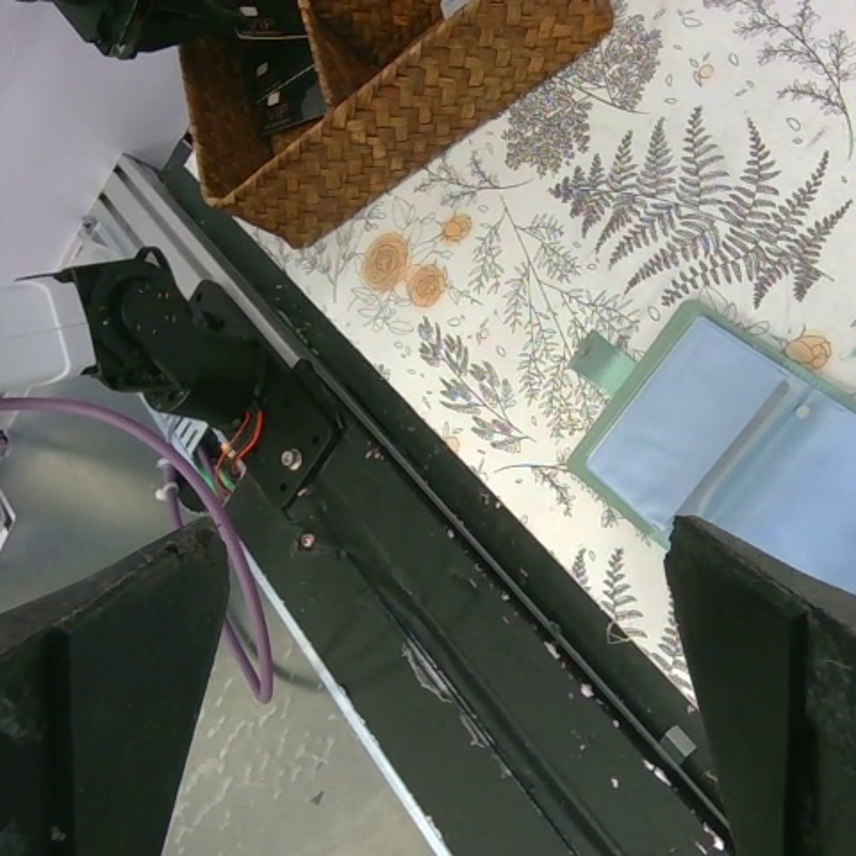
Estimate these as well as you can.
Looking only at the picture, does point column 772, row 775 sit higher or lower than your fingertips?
Lower.
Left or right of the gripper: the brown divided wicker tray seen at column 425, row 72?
Left.
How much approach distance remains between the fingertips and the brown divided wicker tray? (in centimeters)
About 33.9 cm.
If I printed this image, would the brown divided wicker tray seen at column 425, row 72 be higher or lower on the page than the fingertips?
Higher.
